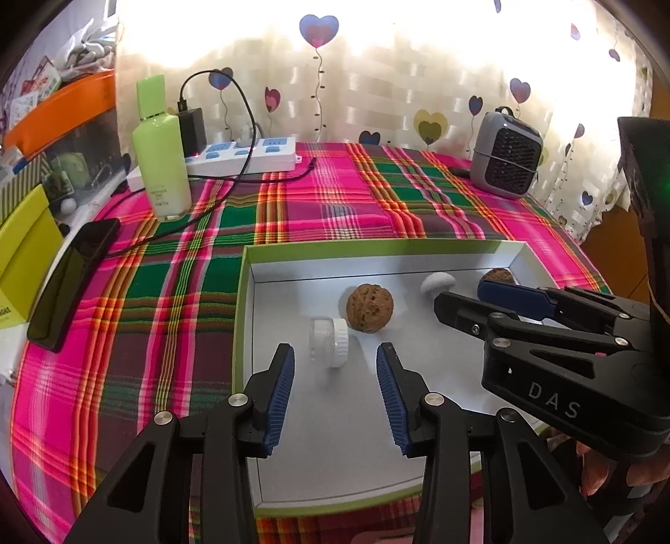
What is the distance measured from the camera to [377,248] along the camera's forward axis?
17.1cm

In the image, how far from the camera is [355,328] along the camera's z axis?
6.04 inches

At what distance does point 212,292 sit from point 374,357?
0.119 metres

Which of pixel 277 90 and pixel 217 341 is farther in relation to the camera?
pixel 277 90

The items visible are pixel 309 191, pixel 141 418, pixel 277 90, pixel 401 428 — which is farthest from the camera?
pixel 277 90

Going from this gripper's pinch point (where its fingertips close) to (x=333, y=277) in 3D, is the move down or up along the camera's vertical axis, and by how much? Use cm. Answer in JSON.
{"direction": "up", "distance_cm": 4.0}

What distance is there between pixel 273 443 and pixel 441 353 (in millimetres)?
123

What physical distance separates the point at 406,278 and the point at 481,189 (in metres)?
0.271

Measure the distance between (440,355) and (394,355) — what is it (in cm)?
6.8

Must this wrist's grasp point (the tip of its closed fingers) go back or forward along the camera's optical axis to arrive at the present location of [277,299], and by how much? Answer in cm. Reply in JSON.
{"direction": "forward", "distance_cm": 4.0}

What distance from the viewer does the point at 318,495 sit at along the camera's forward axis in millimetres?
96

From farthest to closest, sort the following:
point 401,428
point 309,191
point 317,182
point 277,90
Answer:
point 277,90, point 317,182, point 309,191, point 401,428

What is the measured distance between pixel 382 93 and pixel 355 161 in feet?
0.559

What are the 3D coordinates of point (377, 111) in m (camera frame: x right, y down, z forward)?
(0.078, -0.313, 0.387)

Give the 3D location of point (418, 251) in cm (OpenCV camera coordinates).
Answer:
(6.1, -2.4, 18.0)

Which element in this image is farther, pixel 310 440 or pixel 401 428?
pixel 310 440

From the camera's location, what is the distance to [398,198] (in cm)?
28.1

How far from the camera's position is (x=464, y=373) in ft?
0.476

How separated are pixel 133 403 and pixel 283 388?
112 millimetres

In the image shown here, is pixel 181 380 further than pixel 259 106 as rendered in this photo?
No

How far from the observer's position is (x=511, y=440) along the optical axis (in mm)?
51

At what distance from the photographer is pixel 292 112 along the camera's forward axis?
36.8cm

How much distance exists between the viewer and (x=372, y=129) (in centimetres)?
40.7

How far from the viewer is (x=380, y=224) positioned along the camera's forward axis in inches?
9.21

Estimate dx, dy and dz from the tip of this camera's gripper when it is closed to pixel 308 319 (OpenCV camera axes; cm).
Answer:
(-1.6, -1.2, 3.3)

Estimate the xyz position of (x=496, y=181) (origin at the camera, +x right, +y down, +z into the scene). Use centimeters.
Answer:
(24.5, -15.6, 31.1)

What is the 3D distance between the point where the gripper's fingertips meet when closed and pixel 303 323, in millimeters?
37
